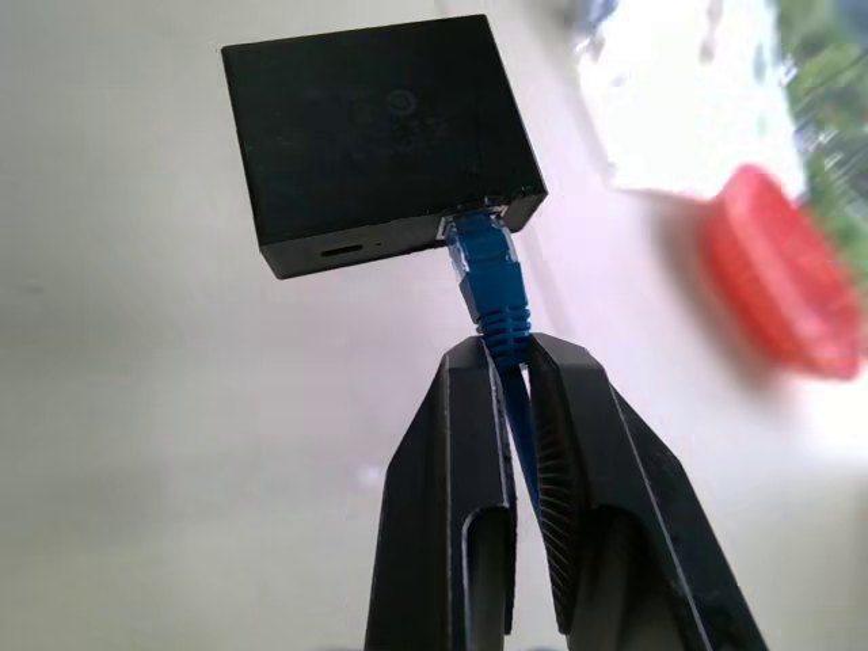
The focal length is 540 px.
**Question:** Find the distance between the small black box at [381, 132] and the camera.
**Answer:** approx. 9.8 centimetres

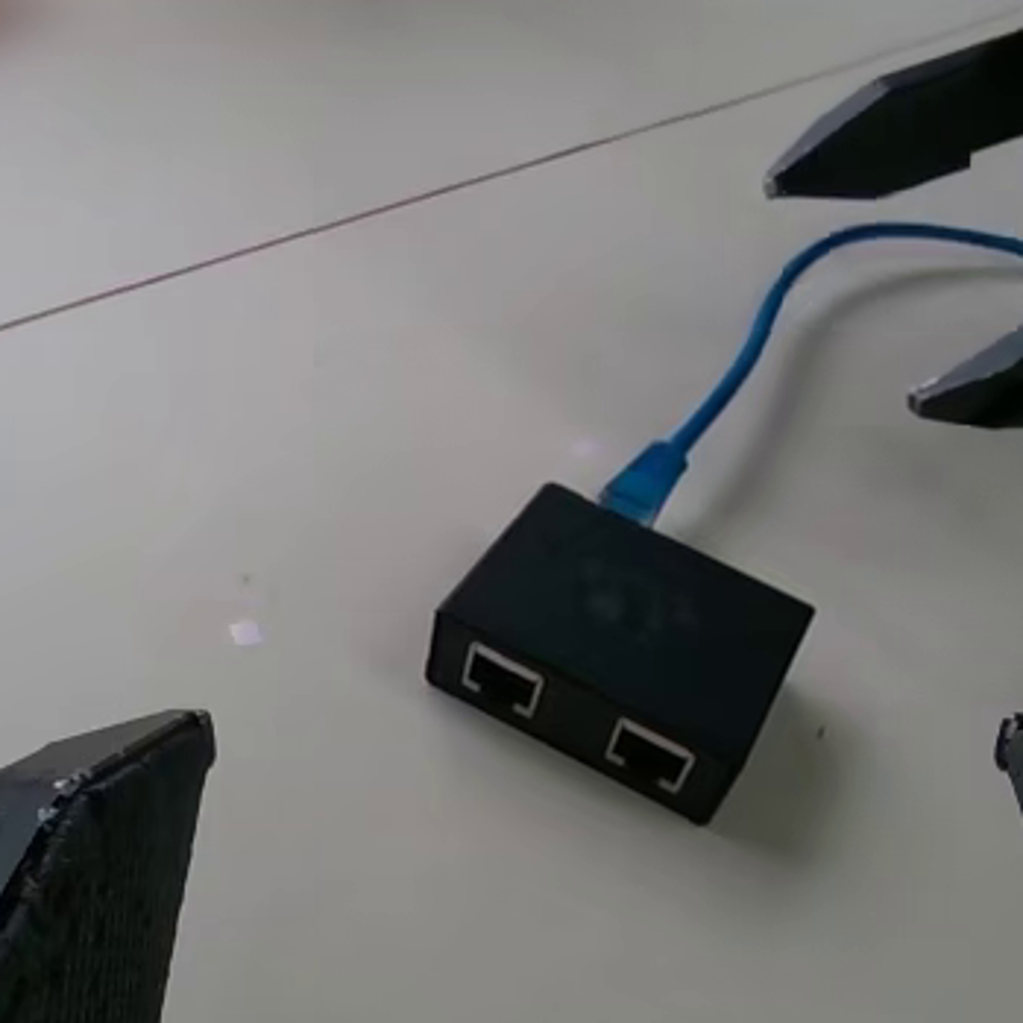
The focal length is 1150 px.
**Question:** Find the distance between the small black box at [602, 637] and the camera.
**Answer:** approx. 20.6 centimetres

